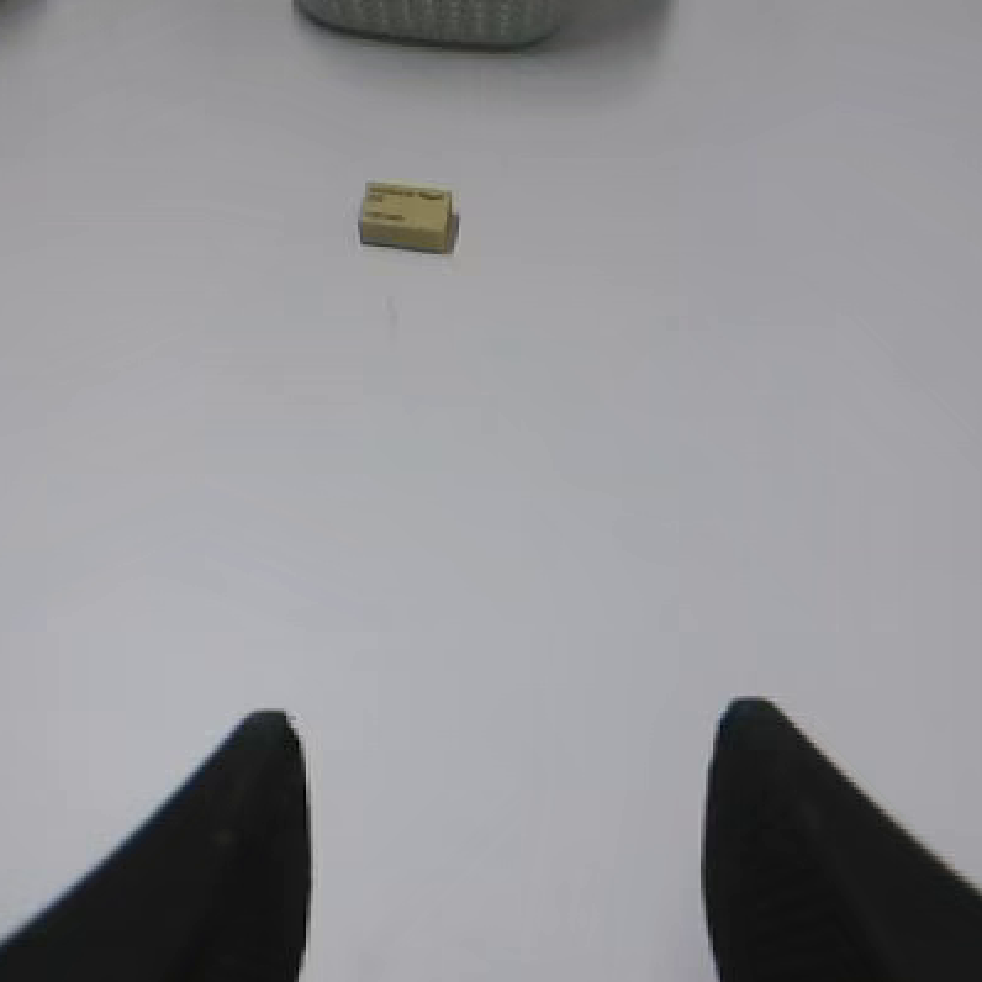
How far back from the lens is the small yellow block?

17.1 in

